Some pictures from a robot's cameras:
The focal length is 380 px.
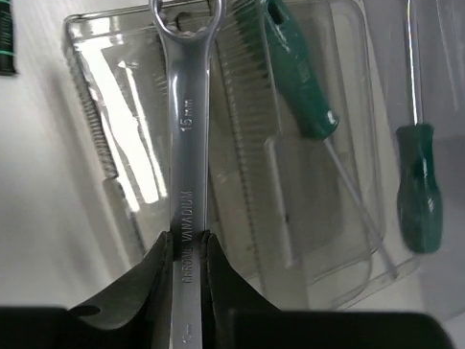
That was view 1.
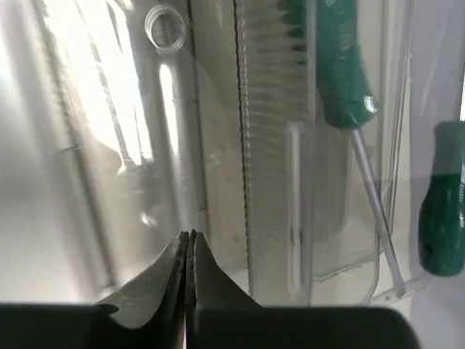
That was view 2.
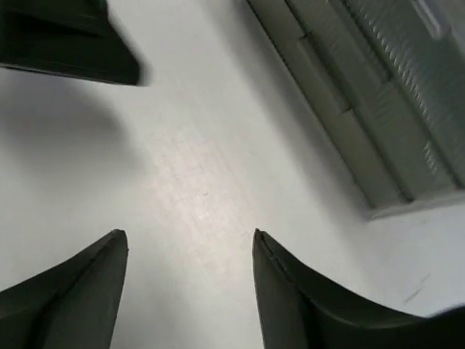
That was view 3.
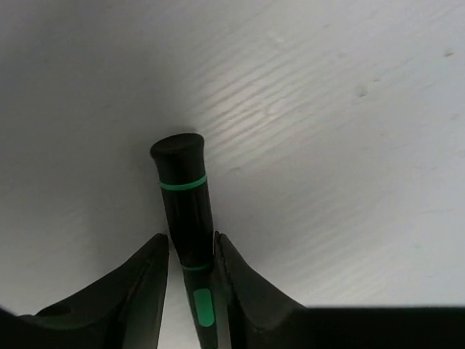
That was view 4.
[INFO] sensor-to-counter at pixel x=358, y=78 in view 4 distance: 13.6 cm
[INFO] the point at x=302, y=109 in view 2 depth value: 14.5 cm
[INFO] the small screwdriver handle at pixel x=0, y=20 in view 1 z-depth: 25.0 cm
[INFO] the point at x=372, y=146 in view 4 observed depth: 14.6 cm
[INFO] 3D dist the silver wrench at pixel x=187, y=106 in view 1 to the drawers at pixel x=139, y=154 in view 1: 20.2 cm
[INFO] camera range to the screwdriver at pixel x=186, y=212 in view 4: 12.8 cm
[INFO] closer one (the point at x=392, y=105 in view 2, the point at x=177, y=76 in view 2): the point at x=177, y=76 in view 2
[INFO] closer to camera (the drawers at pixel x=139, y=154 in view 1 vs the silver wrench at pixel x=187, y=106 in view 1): the silver wrench
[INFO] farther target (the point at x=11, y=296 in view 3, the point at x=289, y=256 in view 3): the point at x=289, y=256 in view 3
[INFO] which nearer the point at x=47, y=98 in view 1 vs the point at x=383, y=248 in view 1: the point at x=47, y=98 in view 1
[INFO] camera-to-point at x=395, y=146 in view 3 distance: 27.1 cm
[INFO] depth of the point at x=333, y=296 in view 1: 43.5 cm
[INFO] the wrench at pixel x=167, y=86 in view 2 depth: 27.4 cm
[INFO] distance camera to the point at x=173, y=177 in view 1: 13.5 cm
